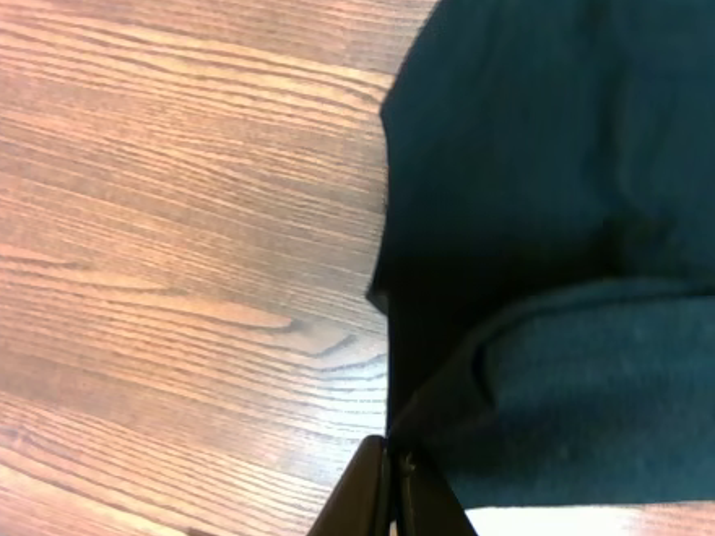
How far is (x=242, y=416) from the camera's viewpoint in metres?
0.383

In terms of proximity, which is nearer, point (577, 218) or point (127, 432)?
point (577, 218)

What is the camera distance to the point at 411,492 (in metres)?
0.070

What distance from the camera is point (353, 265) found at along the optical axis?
1.101 feet

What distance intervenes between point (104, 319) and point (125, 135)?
0.431 feet

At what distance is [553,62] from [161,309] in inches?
11.63

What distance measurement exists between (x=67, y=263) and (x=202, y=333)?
0.108 m

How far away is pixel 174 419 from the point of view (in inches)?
15.62

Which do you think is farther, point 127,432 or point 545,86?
point 127,432

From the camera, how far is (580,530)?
0.342 metres

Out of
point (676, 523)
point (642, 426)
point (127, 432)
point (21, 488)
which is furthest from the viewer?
point (21, 488)

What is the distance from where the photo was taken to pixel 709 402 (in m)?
0.274

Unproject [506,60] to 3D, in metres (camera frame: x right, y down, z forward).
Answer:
(0.082, -0.114, 0.286)

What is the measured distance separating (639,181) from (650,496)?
182mm

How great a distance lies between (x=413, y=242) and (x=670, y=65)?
167mm

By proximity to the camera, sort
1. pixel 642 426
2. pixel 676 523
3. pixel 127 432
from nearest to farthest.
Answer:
pixel 642 426 < pixel 676 523 < pixel 127 432

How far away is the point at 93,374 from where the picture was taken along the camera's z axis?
40.3 cm

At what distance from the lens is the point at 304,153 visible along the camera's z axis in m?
0.326

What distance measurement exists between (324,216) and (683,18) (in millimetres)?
223

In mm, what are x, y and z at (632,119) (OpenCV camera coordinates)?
(148, -80, 273)

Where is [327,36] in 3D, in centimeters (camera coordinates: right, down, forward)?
(-1.7, -13.3, 30.6)

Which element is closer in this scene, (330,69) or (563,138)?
(563,138)

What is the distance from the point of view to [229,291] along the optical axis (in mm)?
360
